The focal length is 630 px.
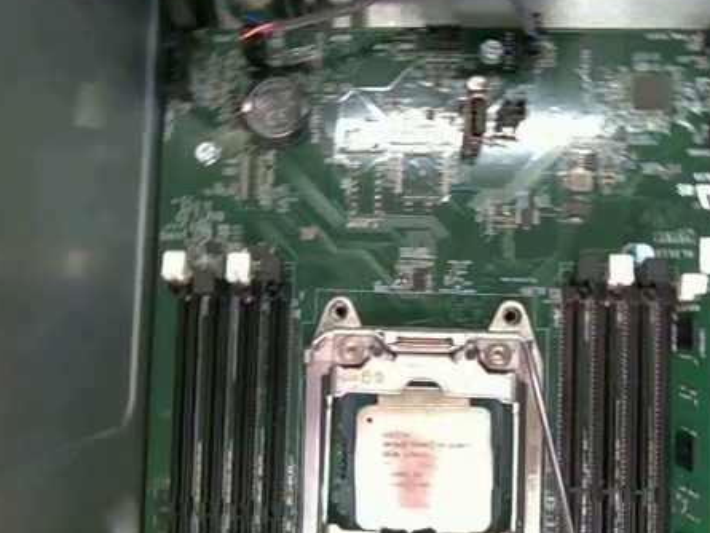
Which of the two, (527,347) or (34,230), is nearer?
(34,230)

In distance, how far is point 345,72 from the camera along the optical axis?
215mm

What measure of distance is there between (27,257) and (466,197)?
12.9 cm

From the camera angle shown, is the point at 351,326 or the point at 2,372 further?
the point at 351,326

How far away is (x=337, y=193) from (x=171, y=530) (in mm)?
122

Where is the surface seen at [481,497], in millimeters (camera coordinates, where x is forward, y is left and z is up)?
(190, -39, -71)

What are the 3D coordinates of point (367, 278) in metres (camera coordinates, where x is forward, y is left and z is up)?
(0.207, -0.004, -0.004)

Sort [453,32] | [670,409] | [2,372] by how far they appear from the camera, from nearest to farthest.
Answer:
[2,372], [670,409], [453,32]

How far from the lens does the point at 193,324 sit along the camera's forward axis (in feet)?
0.675

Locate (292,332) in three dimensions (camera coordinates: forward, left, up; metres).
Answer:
(0.208, 0.020, -0.022)

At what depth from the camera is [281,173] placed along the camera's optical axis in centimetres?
21.4

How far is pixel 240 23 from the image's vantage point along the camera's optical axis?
0.779ft

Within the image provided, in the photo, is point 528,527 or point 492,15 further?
point 492,15

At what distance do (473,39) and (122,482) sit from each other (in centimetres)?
18.4

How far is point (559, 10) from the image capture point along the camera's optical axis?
0.224 metres

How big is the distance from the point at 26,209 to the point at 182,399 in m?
0.082

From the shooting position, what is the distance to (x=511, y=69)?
8.27 inches

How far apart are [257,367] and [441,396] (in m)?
0.060

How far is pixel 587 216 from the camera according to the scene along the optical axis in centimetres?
20.3

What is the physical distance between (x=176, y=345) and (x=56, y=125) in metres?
0.078

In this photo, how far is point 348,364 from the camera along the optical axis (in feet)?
0.653

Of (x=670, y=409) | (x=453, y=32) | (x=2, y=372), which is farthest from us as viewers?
(x=453, y=32)

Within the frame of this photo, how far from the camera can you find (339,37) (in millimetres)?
217
